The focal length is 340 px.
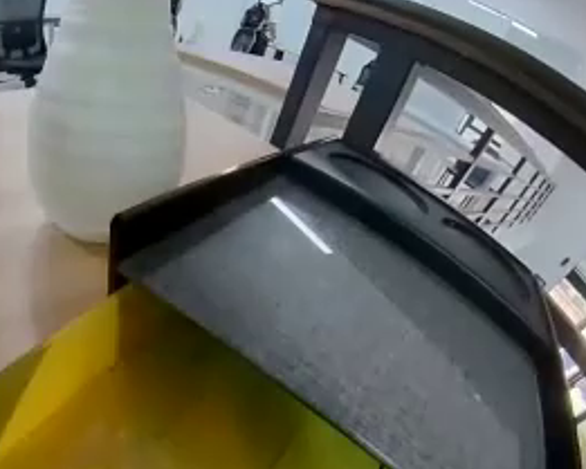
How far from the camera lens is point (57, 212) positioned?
0.651ft

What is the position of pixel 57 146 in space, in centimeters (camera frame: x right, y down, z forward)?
(-13.0, -6.2, 17.7)

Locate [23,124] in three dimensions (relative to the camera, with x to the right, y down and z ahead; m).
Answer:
(-0.307, -0.165, 0.353)

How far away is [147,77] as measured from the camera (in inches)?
7.14

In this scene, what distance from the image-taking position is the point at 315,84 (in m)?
0.668

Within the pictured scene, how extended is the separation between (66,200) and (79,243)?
3.4 cm

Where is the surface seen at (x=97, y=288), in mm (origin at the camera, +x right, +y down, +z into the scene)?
(-117, 27, 185)

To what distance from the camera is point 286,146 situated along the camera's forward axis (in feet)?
2.373

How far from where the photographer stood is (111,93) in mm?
173

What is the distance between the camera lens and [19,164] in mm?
272

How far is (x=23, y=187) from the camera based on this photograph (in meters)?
0.244

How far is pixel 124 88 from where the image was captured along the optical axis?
0.576ft

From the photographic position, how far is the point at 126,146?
0.187 m
